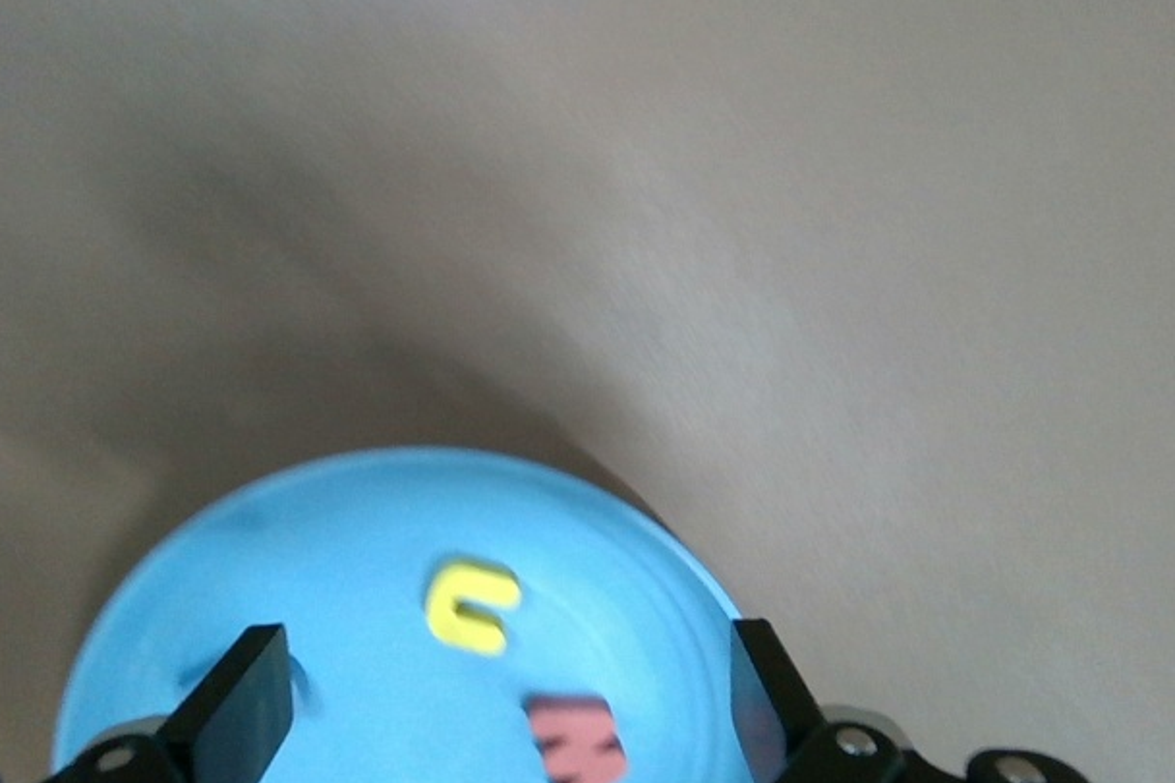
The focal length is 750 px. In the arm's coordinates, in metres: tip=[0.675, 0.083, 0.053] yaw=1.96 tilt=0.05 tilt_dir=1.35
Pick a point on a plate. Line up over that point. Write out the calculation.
Plate: at (230, 569)
Going straight down, the gripper lands at: (513, 546)
Error right in the image ≈ -0.076 m
Error up in the image ≈ -0.001 m
Image right, in the arm's axes = (cos(yaw), sin(yaw)) = (cos(1.96), sin(1.96)) = (-0.379, 0.925)
Image up, in the arm's axes = (-sin(yaw), cos(yaw)) = (-0.925, -0.379)
Move = error right * image right + error up * image up = -0.076 * (-0.379, 0.925) + (-0.001) * (-0.925, -0.379) = (0.030, -0.070) m
Goal = tip + move = (0.675, 0.083) + (0.030, -0.070) = (0.705, 0.013) m
Distance to move = sqrt(0.030^2 + (-0.070)^2) = 0.076 m
Already lined up (within 0.02 m)? 0.076 >= 0.02, so no
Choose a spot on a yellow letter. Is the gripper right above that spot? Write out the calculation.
Yellow letter: at (445, 606)
Going straight down, the gripper lands at: (513, 546)
Error right in the image ≈ -0.020 m
Error up in the image ≈ -0.018 m
Image right, in the arm's axes = (cos(yaw), sin(yaw)) = (cos(1.96), sin(1.96)) = (-0.379, 0.925)
Image up, in the arm's axes = (-sin(yaw), cos(yaw)) = (-0.925, -0.379)
Move = error right * image right + error up * image up = -0.020 * (-0.379, 0.925) + (-0.018) * (-0.925, -0.379) = (0.024, -0.012) m
Goal = tip + move = (0.675, 0.083) + (0.024, -0.012) = (0.699, 0.071) m
Distance to move = sqrt(0.024^2 + (-0.012)^2) = 0.027 m
Lined up (within 0.02 m)? 0.027 >= 0.02, so no
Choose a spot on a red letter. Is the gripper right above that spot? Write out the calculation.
Red letter: at (576, 747)
Going straight down, the gripper lands at: (513, 546)
Error right in the image ≈ 0.018 m
Error up in the image ≈ -0.065 m
Image right, in the arm's axes = (cos(yaw), sin(yaw)) = (cos(1.96), sin(1.96)) = (-0.379, 0.925)
Image up, in the arm's axes = (-sin(yaw), cos(yaw)) = (-0.925, -0.379)
Move = error right * image right + error up * image up = 0.018 * (-0.379, 0.925) + (-0.065) * (-0.925, -0.379) = (0.053, 0.041) m
Goal = tip + move = (0.675, 0.083) + (0.053, 0.041) = (0.728, 0.124) m
Distance to move = sqrt(0.053^2 + 0.041^2) = 0.067 m
Lined up (within 0.02 m)? 0.067 >= 0.02, so no
